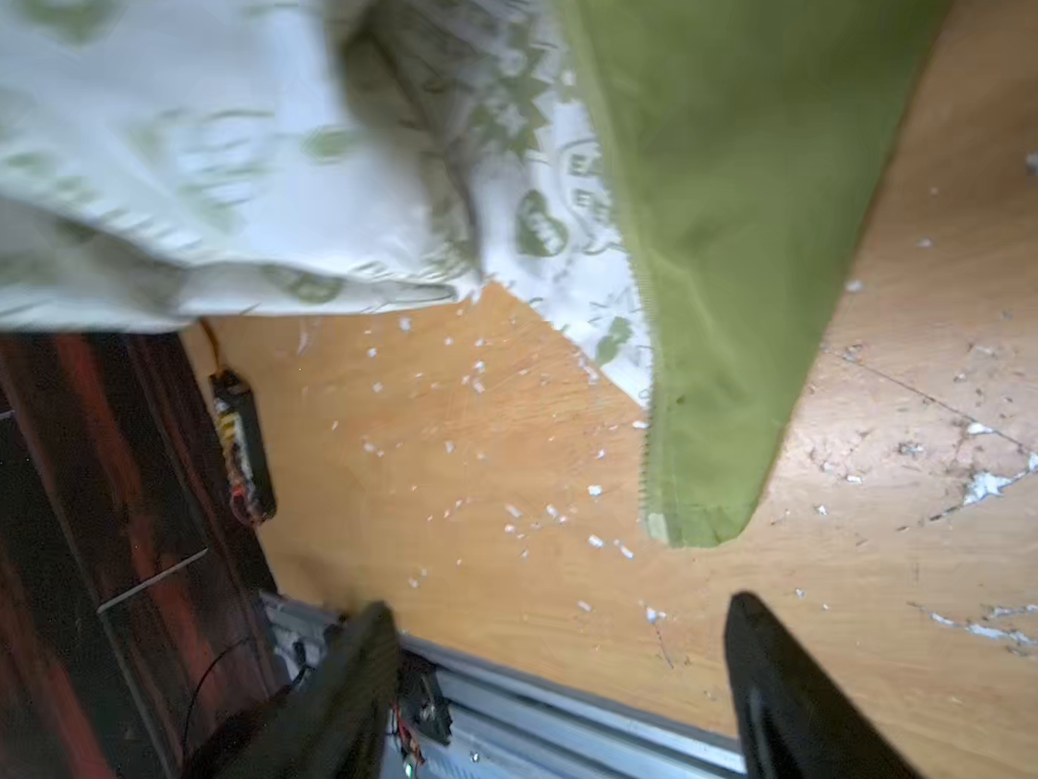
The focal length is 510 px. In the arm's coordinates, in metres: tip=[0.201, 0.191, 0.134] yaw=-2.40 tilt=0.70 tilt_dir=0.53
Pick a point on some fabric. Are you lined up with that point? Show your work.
Fabric: pixel (750, 6)
Spot straight below the gripper: (762, 394)
Gap right in the picture: about -0.019 m
Gap up in the picture: about 0.117 m
Picture right, in the arm's axes = (cos(yaw), sin(yaw)) = (cos(-2.40), sin(-2.40)) = (-0.737, -0.675)
Picture up, in the arm's axes = (-sin(yaw), cos(yaw)) = (0.675, -0.737)
Move = gap right * picture right + gap up * picture up = -0.019 * (-0.737, -0.675) + 0.117 * (0.675, -0.737) = (0.093, -0.073) m
Target = tip + move = (0.201, 0.191) + (0.093, -0.073) = (0.294, 0.118) m
Distance to move = sqrt(0.093^2 + (-0.073)^2) = 0.118 m
Lined up (within 0.02 m)? 0.118 >= 0.02, so no
